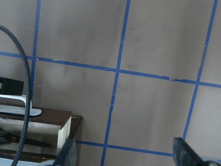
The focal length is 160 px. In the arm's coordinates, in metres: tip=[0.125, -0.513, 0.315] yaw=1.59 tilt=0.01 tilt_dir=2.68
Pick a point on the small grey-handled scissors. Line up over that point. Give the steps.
Small grey-handled scissors: pixel (30, 141)
Spot straight below the gripper: (115, 92)
Gap right in the image ≈ -0.191 m
Gap up in the image ≈ -0.081 m
Image right, in the arm's axes = (cos(yaw), sin(yaw)) = (cos(1.59), sin(1.59)) = (-0.019, 1.000)
Image up, in the arm's axes = (-sin(yaw), cos(yaw)) = (-1.000, -0.019)
Move = gap right × image right + gap up × image up = -0.191 × (-0.019, 1.000) + (-0.081) × (-1.000, -0.019) = (0.085, -0.189) m
Goal = tip + move = (0.125, -0.513) + (0.085, -0.189) = (0.210, -0.702) m
Distance to move = √(0.085² + (-0.189)²) = 0.207 m
Lined up to begin with (within 0.02 m)? 0.207 ≥ 0.02, so no
